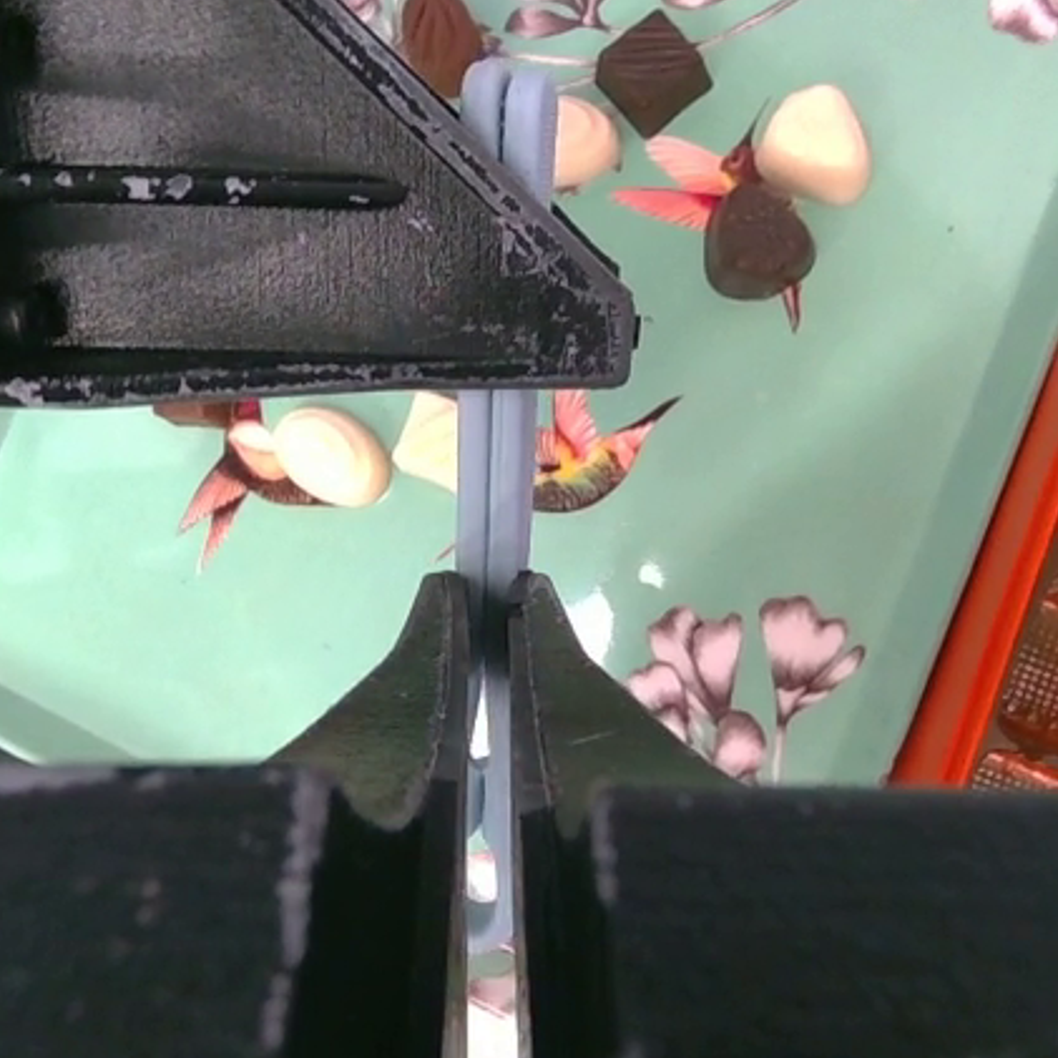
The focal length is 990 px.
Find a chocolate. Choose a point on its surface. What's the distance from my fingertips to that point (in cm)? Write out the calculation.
Where the fingertips would meet: at (493, 594), depth ~ 14.9 cm
Chocolate: at (654, 76), depth ~ 28.8 cm
Ahead = object depth - fingertip depth = 28.8 - 14.9 = 13.9 cm
Right of the fingertips ~ 4.6 cm
Down from the fingertips ~ -13.6 cm
Total distance = sqrt(ahead**2 + right**2 + down**2) = sqrt(13.9**2 + 4.6**2 + (-13.6)**2) = 20.0 cm
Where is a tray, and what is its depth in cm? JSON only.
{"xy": [805, 501], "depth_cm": 27.7}
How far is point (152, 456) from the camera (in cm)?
32.1
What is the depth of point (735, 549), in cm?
27.9
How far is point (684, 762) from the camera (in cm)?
8.0
